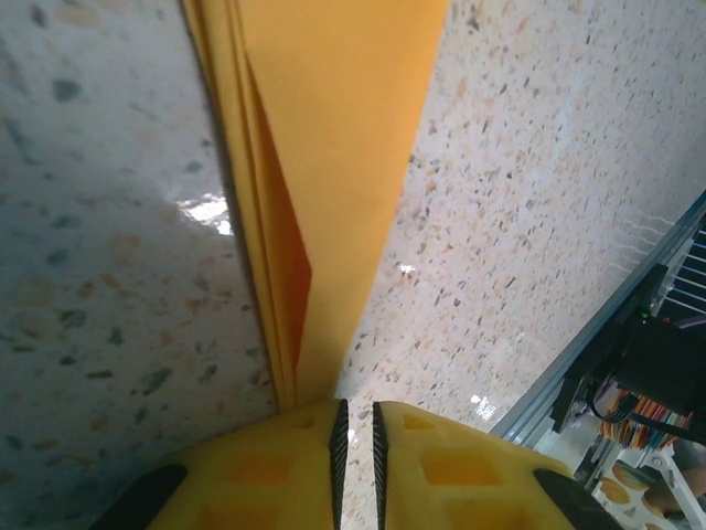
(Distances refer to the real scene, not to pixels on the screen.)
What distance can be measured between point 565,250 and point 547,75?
89 millimetres

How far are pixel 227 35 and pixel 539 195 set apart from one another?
110 millimetres

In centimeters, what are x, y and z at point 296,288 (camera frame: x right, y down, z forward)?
(-0.9, 0.4, 6.9)

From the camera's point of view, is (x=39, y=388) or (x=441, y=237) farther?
(x=441, y=237)

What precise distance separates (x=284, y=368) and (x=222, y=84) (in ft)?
0.15

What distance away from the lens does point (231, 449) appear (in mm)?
68

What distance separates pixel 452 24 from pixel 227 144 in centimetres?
4.6

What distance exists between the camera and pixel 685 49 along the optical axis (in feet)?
0.58

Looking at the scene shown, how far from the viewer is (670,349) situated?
32.5 cm

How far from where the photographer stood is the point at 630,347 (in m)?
0.34

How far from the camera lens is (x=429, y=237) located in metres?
0.10

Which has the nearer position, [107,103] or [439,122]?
[107,103]

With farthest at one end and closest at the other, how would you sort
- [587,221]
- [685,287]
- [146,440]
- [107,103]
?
[685,287] > [587,221] > [146,440] > [107,103]

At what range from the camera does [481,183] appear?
101 mm

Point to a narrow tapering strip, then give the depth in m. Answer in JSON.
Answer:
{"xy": [332, 166], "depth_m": 0.064}

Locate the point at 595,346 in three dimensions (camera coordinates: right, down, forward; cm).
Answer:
(18.1, 6.1, 31.9)

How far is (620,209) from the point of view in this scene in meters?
0.21

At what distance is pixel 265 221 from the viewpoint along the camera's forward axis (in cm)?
5.9
